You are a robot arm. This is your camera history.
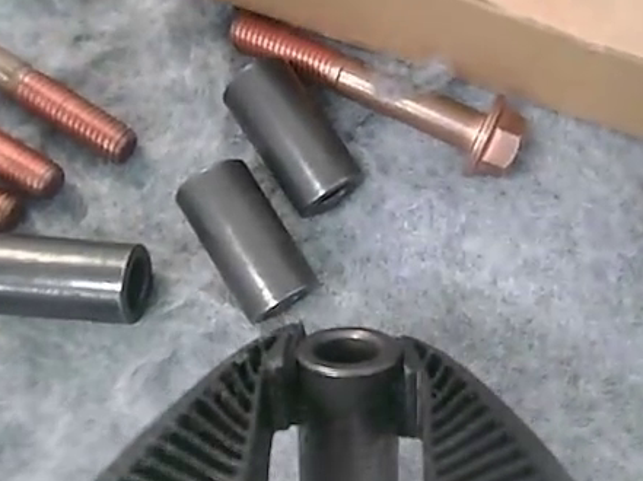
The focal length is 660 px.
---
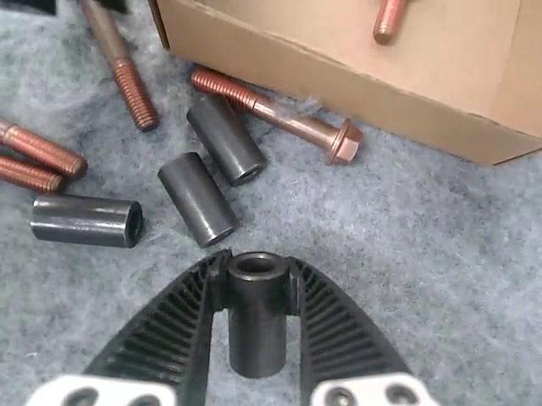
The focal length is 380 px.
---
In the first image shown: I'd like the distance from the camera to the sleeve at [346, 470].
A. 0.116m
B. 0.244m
A.
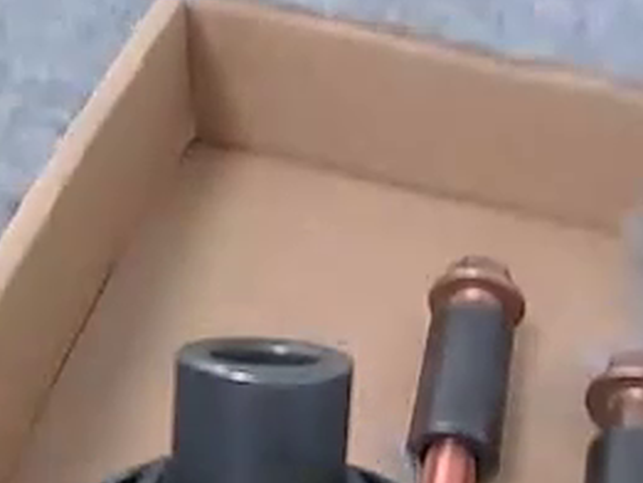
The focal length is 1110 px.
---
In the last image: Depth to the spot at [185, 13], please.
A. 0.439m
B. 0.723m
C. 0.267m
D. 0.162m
C.
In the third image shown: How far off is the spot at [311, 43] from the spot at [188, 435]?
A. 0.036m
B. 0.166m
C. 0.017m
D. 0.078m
B.
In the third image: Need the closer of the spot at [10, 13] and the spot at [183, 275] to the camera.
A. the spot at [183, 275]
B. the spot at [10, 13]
A.
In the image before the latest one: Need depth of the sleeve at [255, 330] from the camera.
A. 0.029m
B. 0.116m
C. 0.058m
B.
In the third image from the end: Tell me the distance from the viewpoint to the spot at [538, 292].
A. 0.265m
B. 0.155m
B.
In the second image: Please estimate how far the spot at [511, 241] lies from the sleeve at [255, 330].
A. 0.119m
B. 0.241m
A.
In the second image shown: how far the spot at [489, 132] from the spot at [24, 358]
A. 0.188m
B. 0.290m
A.
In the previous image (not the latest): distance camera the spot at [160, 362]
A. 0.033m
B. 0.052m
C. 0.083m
C.
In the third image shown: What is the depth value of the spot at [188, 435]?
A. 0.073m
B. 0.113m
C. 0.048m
B.
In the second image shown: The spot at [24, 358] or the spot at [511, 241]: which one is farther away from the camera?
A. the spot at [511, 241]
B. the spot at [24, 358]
A.
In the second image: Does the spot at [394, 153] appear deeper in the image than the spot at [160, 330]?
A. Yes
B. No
A.
